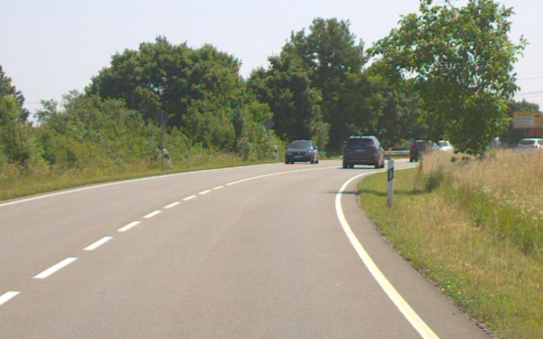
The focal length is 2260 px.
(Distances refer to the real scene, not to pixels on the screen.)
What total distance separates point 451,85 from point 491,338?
146 ft

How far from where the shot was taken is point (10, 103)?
64.3m

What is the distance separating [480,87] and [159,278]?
3890cm

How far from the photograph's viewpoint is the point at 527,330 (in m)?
17.6

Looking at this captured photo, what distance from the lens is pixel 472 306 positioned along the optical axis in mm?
20021

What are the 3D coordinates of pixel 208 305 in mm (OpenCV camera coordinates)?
(-545, 1177, 19596)

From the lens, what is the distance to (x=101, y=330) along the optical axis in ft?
56.5

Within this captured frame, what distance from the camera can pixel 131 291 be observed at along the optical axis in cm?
2121

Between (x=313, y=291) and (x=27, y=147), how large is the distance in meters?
57.9

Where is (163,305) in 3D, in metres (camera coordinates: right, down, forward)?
(-0.94, 1.17, 19.52)

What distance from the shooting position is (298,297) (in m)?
20.6

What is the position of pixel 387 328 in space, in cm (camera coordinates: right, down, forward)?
(91, 123, 1769)

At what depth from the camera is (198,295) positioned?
69.0 ft

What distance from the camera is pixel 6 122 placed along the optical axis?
64.4m

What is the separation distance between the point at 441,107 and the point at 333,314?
46.4 metres

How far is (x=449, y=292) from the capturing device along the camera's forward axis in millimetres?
21610

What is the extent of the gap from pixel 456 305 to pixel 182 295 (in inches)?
105
